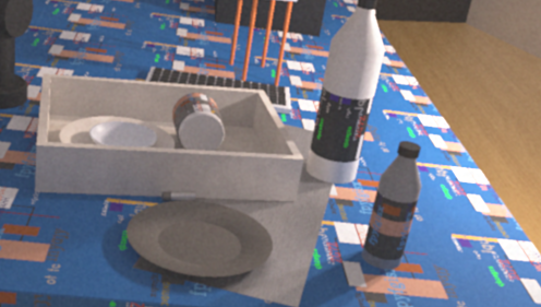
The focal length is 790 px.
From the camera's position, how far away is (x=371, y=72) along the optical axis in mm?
1276

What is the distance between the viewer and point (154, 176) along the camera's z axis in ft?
3.899

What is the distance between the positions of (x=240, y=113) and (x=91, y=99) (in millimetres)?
275

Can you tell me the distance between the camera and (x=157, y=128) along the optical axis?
137.8 cm

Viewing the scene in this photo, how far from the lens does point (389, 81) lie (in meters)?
1.934

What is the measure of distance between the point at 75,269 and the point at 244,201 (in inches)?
12.77

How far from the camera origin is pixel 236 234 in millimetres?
1126

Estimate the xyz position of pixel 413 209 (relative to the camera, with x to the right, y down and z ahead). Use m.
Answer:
(0.199, 0.077, 1.088)

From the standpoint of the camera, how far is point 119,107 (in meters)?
1.434

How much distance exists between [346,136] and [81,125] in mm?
451

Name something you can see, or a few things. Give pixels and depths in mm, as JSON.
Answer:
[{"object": "bottle", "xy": [346, 96], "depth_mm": 1285}, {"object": "bowl", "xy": [122, 134], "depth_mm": 1355}, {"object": "jar", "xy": [197, 122], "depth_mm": 1322}, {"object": "battery", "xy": [178, 196], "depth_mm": 1192}]

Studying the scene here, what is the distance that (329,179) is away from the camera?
52.96 inches

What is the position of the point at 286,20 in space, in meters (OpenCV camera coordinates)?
(0.034, -0.287, 1.709)

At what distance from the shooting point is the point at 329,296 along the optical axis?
1.027 meters
